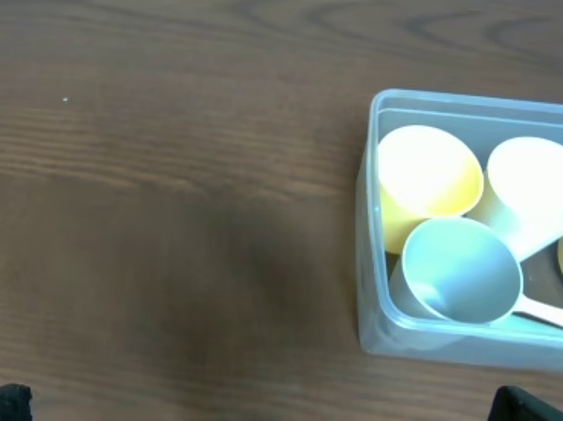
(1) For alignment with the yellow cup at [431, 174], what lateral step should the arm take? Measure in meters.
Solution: right 0.130 m
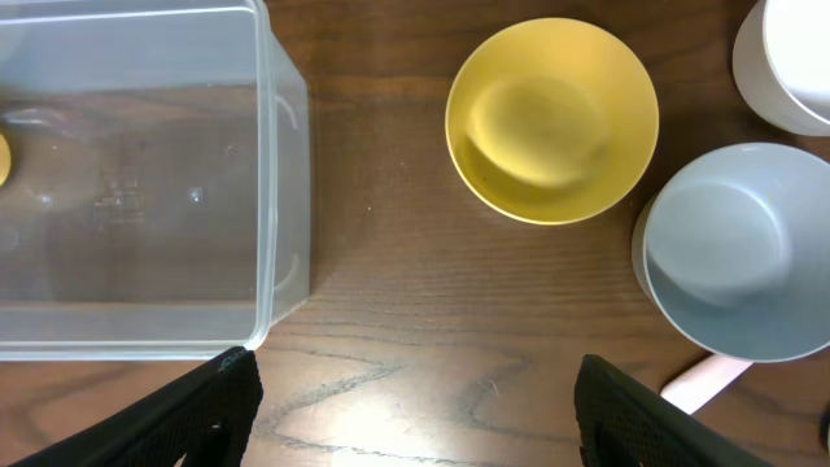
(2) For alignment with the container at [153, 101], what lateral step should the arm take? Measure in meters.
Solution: left 0.192 m
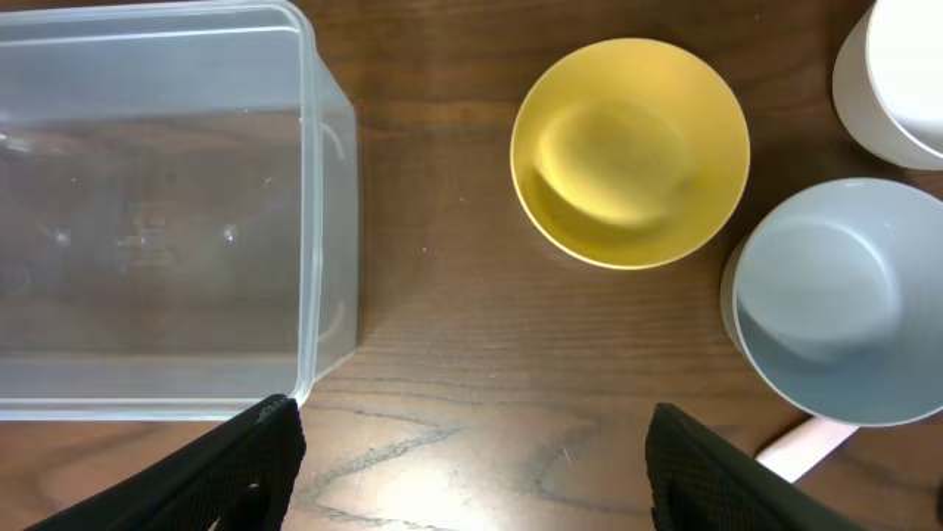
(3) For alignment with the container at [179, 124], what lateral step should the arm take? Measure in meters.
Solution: left 0.193 m
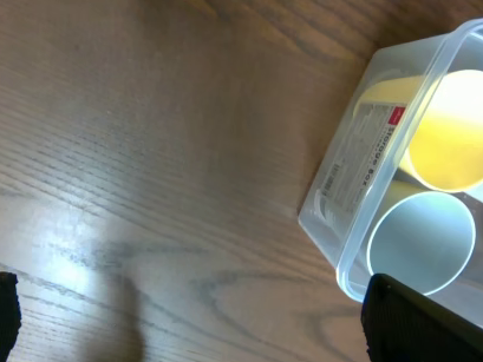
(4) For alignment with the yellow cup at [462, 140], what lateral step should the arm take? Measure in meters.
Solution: right 0.186 m
